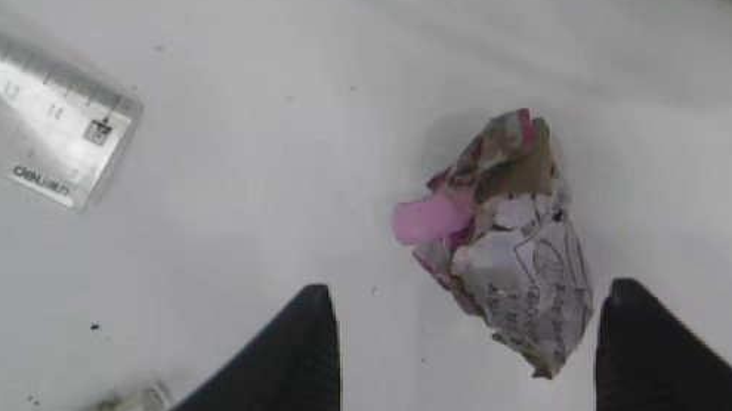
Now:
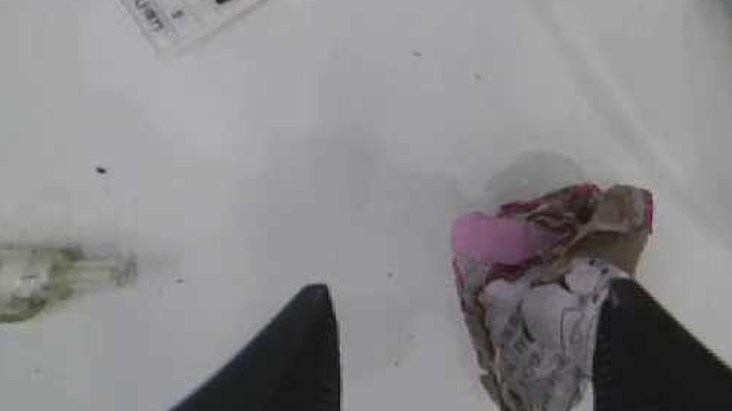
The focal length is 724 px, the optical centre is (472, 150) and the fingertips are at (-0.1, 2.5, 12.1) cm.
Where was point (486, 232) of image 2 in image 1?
[418, 215]
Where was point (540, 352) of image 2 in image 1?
[534, 289]
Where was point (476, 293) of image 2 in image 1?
[448, 268]
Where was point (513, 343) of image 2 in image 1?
[505, 294]
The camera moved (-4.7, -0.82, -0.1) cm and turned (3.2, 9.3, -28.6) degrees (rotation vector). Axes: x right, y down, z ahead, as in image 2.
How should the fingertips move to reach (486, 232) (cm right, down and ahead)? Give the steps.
Match in image 1: (418, 215)
Lens distortion: small
Corrected for the turn = (418, 215) rotated by (-3.2, -9.3, 28.6) degrees = (266, 192)
Disparity in x = 266 - 486 = -220 px
Pixels from centre = 266 - 472 = -206 px
Depth = (focal length * move right - pixels from centre * move ahead) / disparity = (724 * (-4.7) - (-206) * (-0.1)) / (-220) = (-3402.8 - 20.6) / (-220) = -3423.4 / (-220) = 15.6 cm
Right of the camera = (x - centre x) * depth / focal length = (486 - 472) * 15.6 / 724 = 0.3 cm
Down from the camera = (y - centre y) * depth / focal length = (232 - 150) * 15.6 / 724 = 1.8 cm
From the fingertips = (right, down, depth) - fingertips = (0.3, 1.8, 15.6) - (-0.1, 2.5, 12.1) = (0.4, -0.7, 3.5) cm
Would the fingertips close on that exact spot? no
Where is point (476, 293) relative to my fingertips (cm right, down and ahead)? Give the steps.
Match in image 1: (448, 268)
Lens distortion: small
Corrected for the turn = (448, 268) rotated by (-3.2, -9.3, 28.6) degrees = (267, 255)
Disparity in x = 267 - 476 = -209 px
Pixels from centre = 267 - 472 = -205 px
Depth = (focal length * move right - pixels from centre * move ahead) / disparity = (724 * (-4.7) - (-205) * (-0.1)) / (-209) = (-3402.8 - 20.5) / (-209) = -3423.3 / (-209) = 16.4 cm
Right of the camera = (x - centre x) * depth / focal length = (476 - 472) * 16.4 / 724 = 0.1 cm
Down from the camera = (y - centre y) * depth / focal length = (293 - 150) * 16.4 / 724 = 3.2 cm
From the fingertips = (right, down, depth) - fingertips = (0.1, 3.2, 16.4) - (-0.1, 2.5, 12.1) = (0.2, 0.7, 4.3) cm
Would the fingertips close on that exact spot? no
